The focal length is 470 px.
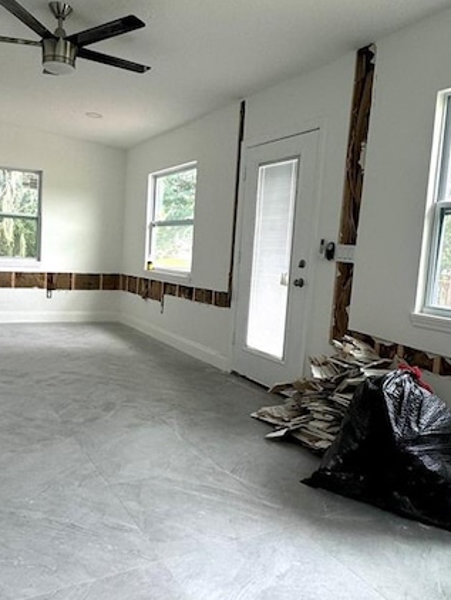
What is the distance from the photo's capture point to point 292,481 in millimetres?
2428

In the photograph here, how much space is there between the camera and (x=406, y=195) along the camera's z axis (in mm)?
2928

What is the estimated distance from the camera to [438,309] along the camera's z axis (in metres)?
2.82

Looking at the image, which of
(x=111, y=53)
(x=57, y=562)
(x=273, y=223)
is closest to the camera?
(x=57, y=562)

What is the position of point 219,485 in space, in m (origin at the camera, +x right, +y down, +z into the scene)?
(-0.04, 0.90, 2.30)

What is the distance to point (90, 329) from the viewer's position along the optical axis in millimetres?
6128

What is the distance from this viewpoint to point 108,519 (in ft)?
6.29

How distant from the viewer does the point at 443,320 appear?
2.71m

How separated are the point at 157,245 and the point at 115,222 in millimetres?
1040

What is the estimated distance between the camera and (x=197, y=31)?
10.2 ft

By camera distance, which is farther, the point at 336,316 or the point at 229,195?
the point at 229,195

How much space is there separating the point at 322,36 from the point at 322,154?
774 millimetres

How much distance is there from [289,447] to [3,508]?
161cm

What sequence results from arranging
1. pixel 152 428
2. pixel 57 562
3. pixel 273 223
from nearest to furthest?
1. pixel 57 562
2. pixel 152 428
3. pixel 273 223

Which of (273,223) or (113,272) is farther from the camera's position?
(113,272)

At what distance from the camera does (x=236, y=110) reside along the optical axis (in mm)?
4478

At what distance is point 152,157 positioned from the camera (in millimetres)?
5934

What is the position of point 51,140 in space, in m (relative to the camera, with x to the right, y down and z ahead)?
(-2.32, -2.12, 6.03)

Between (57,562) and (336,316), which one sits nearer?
(57,562)

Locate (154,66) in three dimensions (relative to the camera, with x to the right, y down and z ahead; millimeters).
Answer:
(-581, -1852, 3679)

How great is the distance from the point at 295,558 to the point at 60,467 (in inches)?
47.6

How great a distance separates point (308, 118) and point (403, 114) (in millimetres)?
908

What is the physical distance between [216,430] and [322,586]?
140 centimetres
